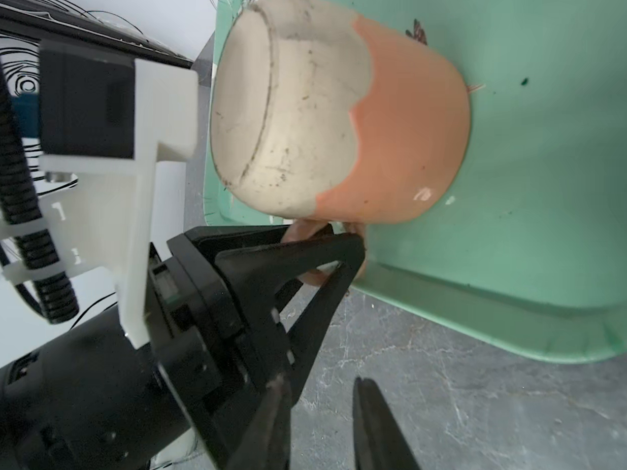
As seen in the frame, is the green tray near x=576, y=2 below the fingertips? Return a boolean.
False
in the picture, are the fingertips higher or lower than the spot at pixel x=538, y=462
Higher
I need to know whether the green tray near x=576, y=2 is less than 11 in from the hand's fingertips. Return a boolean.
True
